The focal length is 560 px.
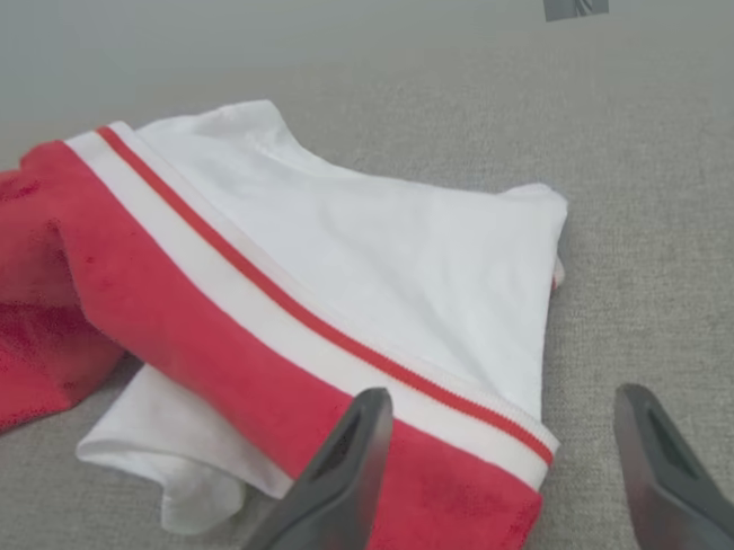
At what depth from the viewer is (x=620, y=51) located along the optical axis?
290mm

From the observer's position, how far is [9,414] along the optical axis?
0.733 feet

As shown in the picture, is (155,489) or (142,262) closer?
(142,262)

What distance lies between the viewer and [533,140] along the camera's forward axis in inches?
9.64

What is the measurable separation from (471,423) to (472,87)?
9.20 inches

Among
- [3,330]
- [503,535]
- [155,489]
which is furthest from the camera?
[3,330]

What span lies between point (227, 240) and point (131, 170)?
0.121 feet

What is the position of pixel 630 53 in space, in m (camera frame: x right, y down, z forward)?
(0.136, -0.117, 0.284)

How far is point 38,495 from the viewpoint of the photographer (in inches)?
7.91

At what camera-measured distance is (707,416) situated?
0.13m

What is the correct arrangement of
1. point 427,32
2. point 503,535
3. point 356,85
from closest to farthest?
point 503,535
point 356,85
point 427,32

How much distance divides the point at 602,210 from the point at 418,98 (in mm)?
153

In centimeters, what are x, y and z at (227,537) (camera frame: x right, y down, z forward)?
(-4.0, 7.4, 16.1)

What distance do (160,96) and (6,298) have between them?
346mm

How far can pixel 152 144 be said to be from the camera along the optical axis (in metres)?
0.18

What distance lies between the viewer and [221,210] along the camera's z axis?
0.526 feet

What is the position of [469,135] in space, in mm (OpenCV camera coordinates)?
(48, -65, 267)

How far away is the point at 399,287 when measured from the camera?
0.15 m

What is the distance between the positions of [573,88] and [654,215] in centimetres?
11.3

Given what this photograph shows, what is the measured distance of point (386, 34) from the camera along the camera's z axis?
2.318 ft

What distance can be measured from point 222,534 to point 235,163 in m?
0.11

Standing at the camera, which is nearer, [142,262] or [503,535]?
[503,535]
